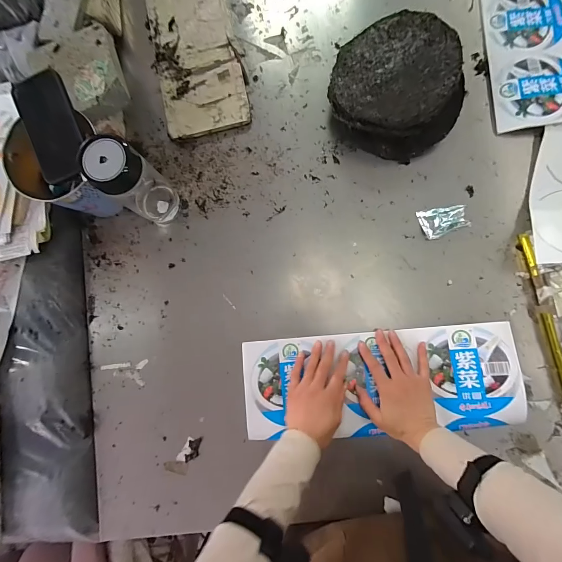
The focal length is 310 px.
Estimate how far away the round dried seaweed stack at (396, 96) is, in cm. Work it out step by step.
Endpoints: (402, 9), (402, 163)
Actual size ≈ 26.3 cm
Apparent size = 163 - 9 = 154 px
Depth = focal length * actual size / apparent size = 310 * 26.3 / 154 = 52.9 cm
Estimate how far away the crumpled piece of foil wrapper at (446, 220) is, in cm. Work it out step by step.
Endpoints: (421, 229), (468, 220)
Actual size ≈ 8.4 cm
Apparent size = sqrt((468 - 421)^2 + (229 - 220)^2) = 48 px
Depth = focal length * actual size / apparent size = 310 * 8.4 / 48 = 54.2 cm
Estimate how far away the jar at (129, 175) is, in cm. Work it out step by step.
Endpoints: (85, 141), (173, 220)
Actual size ≈ 18.9 cm
Apparent size = sqrt((173 - 85)^2 + (220 - 141)^2) = 118 px
Depth = focal length * actual size / apparent size = 310 * 18.9 / 118 = 49.7 cm
